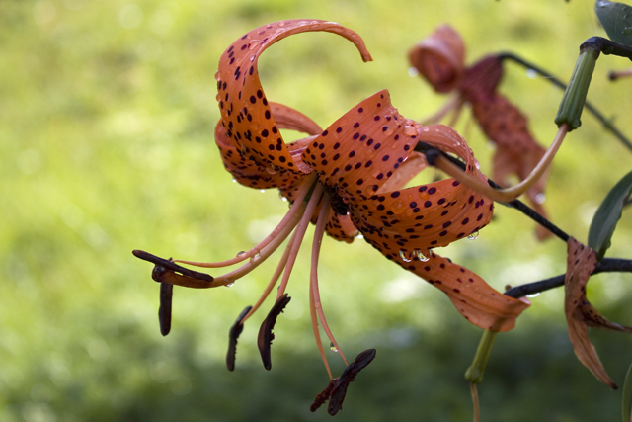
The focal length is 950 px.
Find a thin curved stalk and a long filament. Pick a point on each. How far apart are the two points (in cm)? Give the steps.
Thin curved stalk: pixel (315, 275), depth ≈ 28.1 cm
Long filament: pixel (313, 300), depth ≈ 28.9 cm
Difference in the image plane ≈ 0.8 cm
Depth difference = 28.9 - 28.1 = 0.8 cm
Straight-line distance = sqrt(difference in the image plane^2 + depth difference^2) = sqrt(0.8^2 + 0.8^2) = 1.1 cm
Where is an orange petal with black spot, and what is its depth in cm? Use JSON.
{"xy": [251, 93], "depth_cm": 25.2}
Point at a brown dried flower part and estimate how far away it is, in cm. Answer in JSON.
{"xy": [584, 308], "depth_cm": 26.5}
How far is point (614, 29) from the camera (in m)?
0.246
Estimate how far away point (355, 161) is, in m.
0.252
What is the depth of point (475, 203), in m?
0.250
